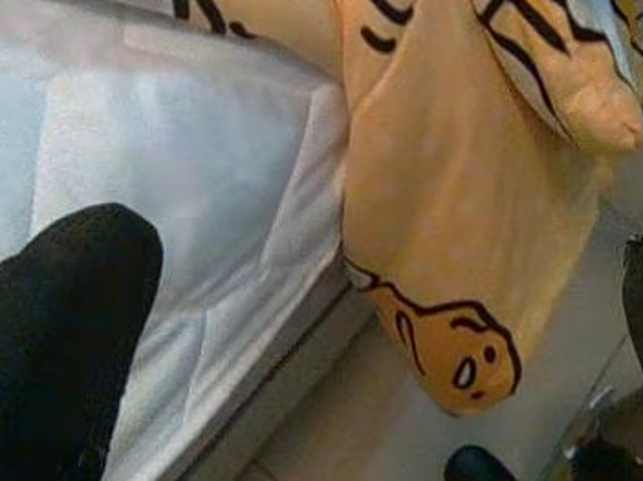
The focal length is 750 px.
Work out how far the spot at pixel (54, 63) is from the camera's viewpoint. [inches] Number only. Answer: 11.0
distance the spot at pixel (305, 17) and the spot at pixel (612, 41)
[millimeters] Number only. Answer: 133
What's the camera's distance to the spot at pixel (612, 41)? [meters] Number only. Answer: 0.315
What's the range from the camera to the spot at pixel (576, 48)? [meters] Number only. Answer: 0.306
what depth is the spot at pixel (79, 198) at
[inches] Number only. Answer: 10.9
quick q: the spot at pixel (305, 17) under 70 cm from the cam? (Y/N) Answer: Y
